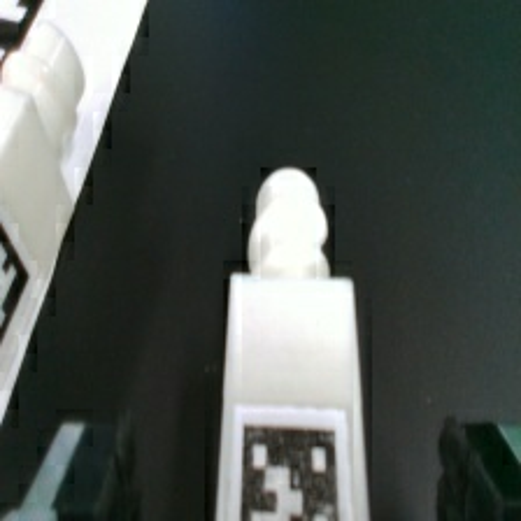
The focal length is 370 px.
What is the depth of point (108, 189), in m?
0.140
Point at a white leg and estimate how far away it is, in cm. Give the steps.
Position in the image: (291, 326)
Edge pixels: (226, 344), (357, 344)
Apparent size = 357 - 226 = 131 px
Physical size ≈ 3.0 cm
Distance from the camera = focal length × physical size / apparent size = 370 × 3.0 / 131 = 8.5 cm
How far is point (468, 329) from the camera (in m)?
0.122
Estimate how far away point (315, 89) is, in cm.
16.1
